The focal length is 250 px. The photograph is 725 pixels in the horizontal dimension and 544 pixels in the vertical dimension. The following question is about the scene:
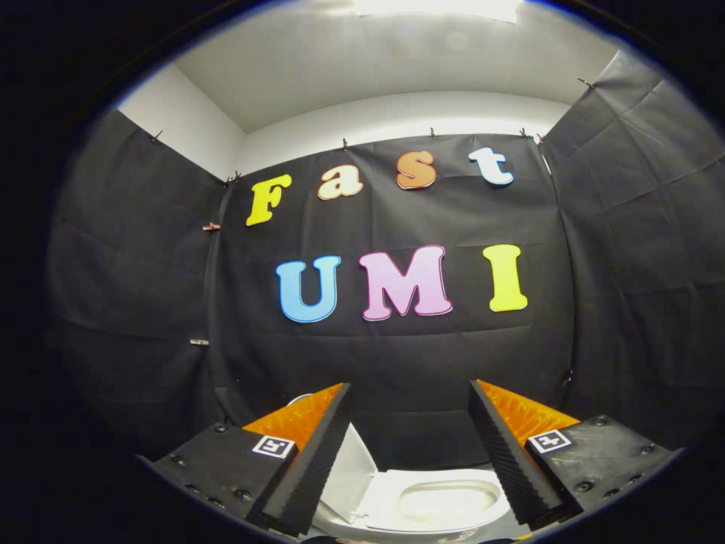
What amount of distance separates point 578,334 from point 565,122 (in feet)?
3.995

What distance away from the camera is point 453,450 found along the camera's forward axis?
679mm

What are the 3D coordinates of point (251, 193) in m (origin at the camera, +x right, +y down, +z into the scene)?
(-0.715, -0.560, 1.377)

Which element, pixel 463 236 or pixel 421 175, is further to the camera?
pixel 421 175

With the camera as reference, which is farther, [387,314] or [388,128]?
[388,128]

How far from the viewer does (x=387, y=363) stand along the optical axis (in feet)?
2.807

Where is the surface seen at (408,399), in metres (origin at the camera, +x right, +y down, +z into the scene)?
(0.148, 0.540, 0.793)

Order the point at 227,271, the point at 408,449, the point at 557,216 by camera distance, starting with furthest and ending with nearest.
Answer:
the point at 227,271
the point at 557,216
the point at 408,449

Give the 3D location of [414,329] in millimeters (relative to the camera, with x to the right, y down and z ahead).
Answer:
(185, 240, 868)

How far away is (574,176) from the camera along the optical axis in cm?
73.2

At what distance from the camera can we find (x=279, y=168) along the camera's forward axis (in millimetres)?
1397

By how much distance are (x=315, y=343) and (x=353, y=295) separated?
27.5cm

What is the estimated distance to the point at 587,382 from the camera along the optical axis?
1.840 feet

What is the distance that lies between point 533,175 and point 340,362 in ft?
4.375

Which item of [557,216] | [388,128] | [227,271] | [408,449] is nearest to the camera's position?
[408,449]

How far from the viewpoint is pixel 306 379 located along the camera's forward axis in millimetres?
924

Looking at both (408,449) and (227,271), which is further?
(227,271)

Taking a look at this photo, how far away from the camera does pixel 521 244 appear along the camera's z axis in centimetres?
85.2

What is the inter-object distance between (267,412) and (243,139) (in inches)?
107.84

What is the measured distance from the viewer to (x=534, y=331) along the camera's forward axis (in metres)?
0.741

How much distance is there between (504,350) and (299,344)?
81.5 centimetres

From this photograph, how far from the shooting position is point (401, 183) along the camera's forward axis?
3.641 feet

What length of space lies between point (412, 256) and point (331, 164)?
2.662ft
